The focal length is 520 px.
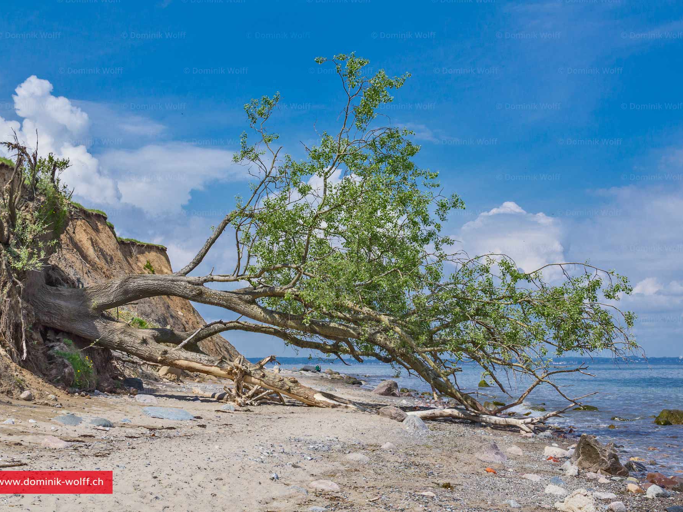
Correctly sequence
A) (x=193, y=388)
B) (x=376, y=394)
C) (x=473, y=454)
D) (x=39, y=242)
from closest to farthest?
(x=473, y=454), (x=39, y=242), (x=193, y=388), (x=376, y=394)

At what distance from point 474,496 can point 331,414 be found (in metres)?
5.51

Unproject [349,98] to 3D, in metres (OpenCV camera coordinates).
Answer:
(0.22, -3.99, 13.06)

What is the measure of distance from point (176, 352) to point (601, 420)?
13.2 m

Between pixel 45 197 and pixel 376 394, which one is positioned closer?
pixel 45 197

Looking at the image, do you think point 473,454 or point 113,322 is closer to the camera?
point 473,454

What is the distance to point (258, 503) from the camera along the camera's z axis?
5056mm

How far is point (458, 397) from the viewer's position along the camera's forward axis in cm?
1235

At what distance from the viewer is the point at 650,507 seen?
21.8ft

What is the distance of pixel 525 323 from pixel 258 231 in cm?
656

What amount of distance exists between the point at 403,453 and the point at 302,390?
4570 millimetres

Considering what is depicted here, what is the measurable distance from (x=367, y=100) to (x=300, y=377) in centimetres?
1981

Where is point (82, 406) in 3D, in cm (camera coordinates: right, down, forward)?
(-454, 265, 900)

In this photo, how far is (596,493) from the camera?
6902 millimetres

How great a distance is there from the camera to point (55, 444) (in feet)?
19.5

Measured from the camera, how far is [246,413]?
1083 centimetres

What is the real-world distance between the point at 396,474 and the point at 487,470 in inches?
67.0

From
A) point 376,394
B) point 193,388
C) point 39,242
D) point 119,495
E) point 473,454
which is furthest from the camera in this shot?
point 376,394

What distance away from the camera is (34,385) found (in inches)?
360

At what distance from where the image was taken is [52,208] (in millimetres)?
11652

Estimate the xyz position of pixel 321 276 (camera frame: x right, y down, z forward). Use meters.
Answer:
(-0.42, 0.44, 10.99)

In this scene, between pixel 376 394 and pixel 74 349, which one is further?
pixel 376 394

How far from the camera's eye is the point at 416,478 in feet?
21.8
